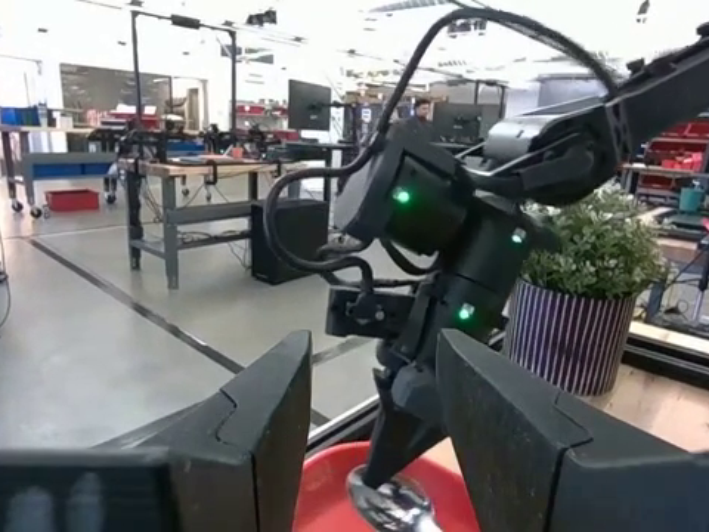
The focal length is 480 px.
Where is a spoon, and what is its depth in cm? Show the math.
Pixel: (395, 507)
Edges: (350, 498), (427, 498)
Size in the image = 427 - 350 = 77 px
True size: about 5.5 cm
Depth = focal length * true size / size in the image = 480 * 5.5 / 77 = 34.3 cm
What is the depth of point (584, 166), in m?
0.286
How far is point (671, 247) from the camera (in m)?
1.346
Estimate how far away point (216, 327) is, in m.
2.689
